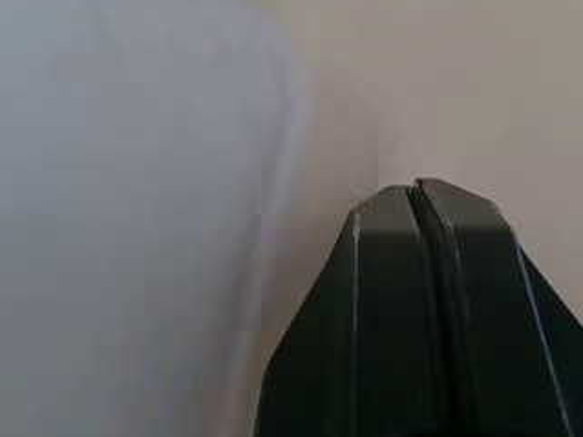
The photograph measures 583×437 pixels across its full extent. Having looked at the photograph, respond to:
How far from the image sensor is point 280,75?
0.10 metres

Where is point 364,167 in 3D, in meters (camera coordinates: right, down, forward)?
(0.010, -0.007, 0.099)

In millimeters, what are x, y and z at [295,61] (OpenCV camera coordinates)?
(1, -22, 101)

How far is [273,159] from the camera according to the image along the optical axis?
0.10m

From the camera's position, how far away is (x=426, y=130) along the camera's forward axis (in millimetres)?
103

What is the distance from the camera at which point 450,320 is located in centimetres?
6.3

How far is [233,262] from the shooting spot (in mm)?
91

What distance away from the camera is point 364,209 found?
82mm

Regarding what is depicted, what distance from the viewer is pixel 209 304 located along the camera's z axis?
0.09 meters

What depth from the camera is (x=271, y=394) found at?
0.201 ft

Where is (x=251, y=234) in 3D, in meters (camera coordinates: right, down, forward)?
(-0.005, 0.002, 0.092)

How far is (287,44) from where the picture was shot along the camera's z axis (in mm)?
102
